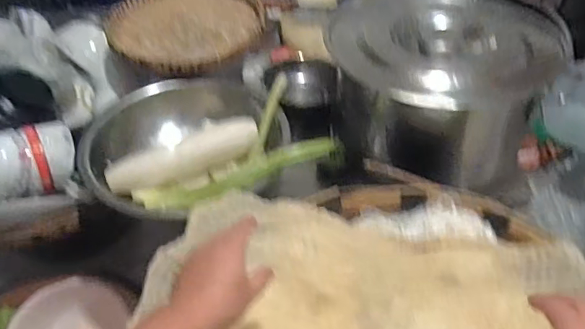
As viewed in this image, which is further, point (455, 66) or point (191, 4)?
point (191, 4)

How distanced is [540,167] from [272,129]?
2.240 feet

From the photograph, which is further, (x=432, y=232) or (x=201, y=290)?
(x=432, y=232)

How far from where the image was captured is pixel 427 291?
24.42 inches

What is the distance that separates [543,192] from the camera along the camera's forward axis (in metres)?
1.13

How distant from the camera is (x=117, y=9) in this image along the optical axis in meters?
0.99

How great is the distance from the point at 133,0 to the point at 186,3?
10.6cm

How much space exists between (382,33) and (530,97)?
225 mm

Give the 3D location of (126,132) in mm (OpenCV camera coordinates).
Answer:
(-252, -48, 752)

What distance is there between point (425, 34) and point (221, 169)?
376 mm

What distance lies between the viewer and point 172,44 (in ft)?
3.17

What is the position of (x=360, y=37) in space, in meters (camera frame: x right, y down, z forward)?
(0.099, -0.189, 0.756)

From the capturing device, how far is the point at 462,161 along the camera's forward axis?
0.81m

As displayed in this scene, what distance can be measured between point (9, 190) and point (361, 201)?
541 mm

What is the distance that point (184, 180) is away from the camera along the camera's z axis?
79.8cm

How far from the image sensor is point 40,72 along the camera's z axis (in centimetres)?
102.0

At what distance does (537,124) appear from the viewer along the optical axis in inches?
44.19

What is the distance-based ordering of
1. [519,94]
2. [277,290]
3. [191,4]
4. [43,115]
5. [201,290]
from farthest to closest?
[191,4] → [43,115] → [519,94] → [277,290] → [201,290]

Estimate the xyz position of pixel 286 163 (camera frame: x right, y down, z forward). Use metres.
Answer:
(-0.010, -0.001, 0.729)

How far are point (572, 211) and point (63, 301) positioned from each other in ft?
3.47

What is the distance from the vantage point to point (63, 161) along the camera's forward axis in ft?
2.68

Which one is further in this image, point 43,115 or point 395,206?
point 43,115

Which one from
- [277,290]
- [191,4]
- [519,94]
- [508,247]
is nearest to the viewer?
[277,290]
